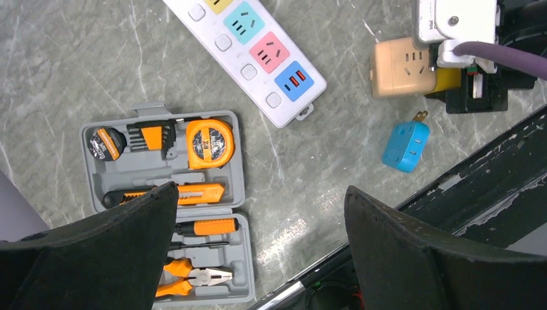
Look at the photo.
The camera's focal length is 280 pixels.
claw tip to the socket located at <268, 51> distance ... 21.0cm.
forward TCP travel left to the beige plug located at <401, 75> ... 16.6cm.
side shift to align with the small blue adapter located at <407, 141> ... Right 14.8cm.
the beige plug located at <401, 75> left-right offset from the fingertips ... Right 13.7cm.
